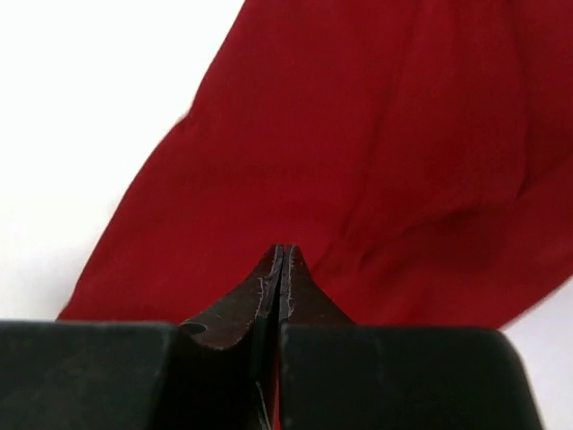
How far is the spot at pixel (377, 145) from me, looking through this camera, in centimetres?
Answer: Around 21.1 centimetres
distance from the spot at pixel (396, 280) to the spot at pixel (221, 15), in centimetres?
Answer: Around 17.4 centimetres
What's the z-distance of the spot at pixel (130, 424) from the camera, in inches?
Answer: Around 1.2 inches
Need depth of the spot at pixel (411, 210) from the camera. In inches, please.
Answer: Around 8.4 inches
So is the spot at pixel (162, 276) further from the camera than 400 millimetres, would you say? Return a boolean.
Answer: False
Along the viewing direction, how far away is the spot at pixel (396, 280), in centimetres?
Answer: Around 22.7 centimetres
